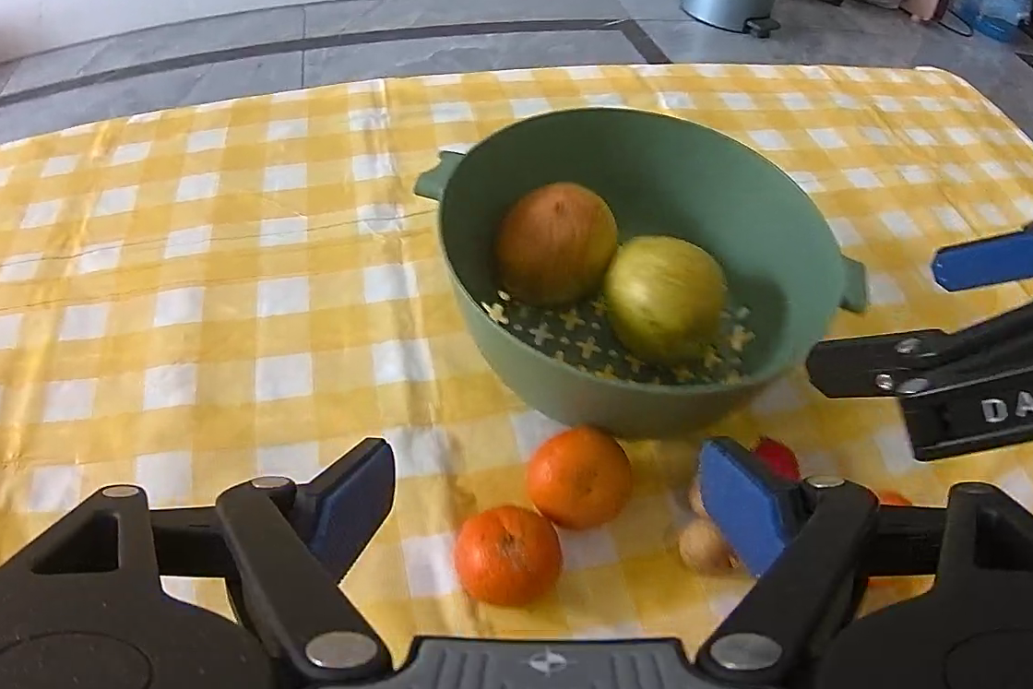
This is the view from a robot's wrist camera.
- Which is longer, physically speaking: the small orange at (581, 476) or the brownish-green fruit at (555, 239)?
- The brownish-green fruit.
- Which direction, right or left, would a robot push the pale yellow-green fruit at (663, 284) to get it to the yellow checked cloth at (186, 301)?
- Left.
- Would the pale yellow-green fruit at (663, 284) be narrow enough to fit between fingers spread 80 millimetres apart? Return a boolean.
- True
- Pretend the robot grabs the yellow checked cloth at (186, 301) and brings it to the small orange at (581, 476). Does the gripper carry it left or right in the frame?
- Right.
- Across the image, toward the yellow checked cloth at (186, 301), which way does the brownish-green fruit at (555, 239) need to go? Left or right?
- Left.
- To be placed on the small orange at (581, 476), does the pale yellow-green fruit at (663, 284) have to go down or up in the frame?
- Down.
